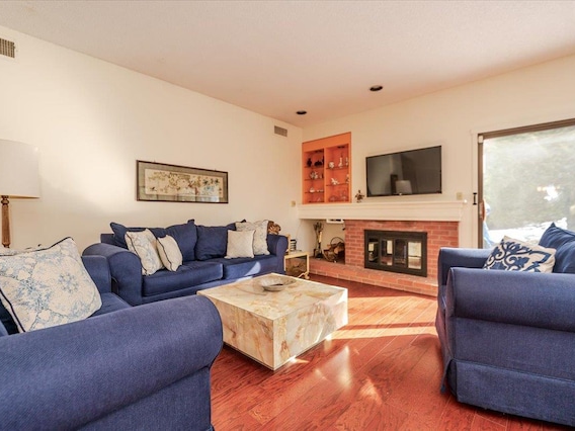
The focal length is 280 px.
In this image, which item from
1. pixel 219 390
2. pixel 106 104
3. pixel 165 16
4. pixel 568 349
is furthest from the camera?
pixel 106 104

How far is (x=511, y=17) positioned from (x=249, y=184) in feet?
11.5

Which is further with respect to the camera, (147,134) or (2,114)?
(147,134)

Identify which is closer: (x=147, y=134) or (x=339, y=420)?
(x=339, y=420)

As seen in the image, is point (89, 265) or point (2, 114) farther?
point (2, 114)

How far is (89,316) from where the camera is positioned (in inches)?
53.9

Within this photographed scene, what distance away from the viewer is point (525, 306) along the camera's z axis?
1.28m

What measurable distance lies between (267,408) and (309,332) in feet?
1.99

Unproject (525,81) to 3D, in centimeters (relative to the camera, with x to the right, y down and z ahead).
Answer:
(276, -155, 334)

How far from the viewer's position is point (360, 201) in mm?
4679

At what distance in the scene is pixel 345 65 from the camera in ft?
10.4

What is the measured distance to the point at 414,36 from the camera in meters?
2.67

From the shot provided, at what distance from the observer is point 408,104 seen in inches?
165

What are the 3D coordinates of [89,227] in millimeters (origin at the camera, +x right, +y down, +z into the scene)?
(-2106, 123, 2926)

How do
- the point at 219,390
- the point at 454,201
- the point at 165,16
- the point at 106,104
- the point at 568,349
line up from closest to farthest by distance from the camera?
the point at 568,349 < the point at 219,390 < the point at 165,16 < the point at 106,104 < the point at 454,201

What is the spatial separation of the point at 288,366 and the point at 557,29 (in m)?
3.71

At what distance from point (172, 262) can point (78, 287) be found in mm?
1403

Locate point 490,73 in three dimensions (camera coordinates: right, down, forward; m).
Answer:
(2.42, -1.70, 3.44)

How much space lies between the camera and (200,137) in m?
3.90

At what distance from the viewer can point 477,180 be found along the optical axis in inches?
144

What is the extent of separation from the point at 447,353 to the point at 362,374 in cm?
51

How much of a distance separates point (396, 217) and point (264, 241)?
6.29 ft

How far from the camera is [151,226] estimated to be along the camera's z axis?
342 centimetres
